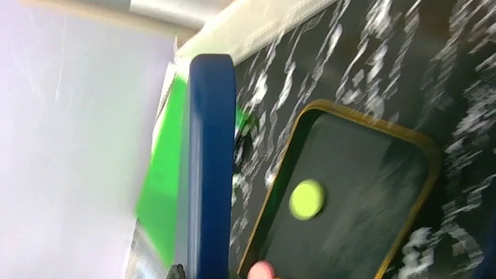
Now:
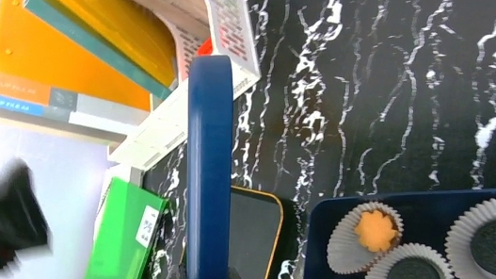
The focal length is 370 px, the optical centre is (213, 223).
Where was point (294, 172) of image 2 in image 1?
[460, 104]
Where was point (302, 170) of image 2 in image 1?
[476, 103]
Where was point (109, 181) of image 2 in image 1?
[171, 79]
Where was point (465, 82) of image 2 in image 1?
out of view
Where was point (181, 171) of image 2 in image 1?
[271, 75]
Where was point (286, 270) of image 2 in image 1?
[424, 241]
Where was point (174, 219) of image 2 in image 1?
[257, 140]
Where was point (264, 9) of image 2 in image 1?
out of view
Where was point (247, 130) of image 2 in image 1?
[383, 28]
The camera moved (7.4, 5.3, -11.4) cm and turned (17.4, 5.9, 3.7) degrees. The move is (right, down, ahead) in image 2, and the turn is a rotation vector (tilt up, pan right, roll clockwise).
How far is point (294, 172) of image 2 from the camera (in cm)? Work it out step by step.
In image 1: (460, 104)
Lens distortion: small
With the camera's turn undone = (460, 104) rotated by (-17.4, -5.9, -3.7) degrees = (394, 211)
Disparity in x = 394 - 294 = 100 px
Pixels from centre = 394 - 213 = 181 px
Depth = (focal length × move right - pixels from centre × move ahead) / disparity = (370 × 7.4 - 181 × (-11.4)) / 100 = (2738 - (-2063.4)) / 100 = 4801.4 / 100 = 48.0 cm
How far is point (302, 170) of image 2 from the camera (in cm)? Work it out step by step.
In image 1: (476, 103)
Lens distortion: small
With the camera's turn undone = (476, 103) rotated by (-17.4, -5.9, -3.7) degrees = (407, 209)
Disparity in x = 407 - 302 = 105 px
Pixels from centre = 407 - 213 = 194 px
Depth = (focal length × move right - pixels from centre × move ahead) / disparity = (370 × 7.4 - 194 × (-11.4)) / 105 = (2738 - (-2211.6)) / 105 = 4949.6 / 105 = 47.1 cm
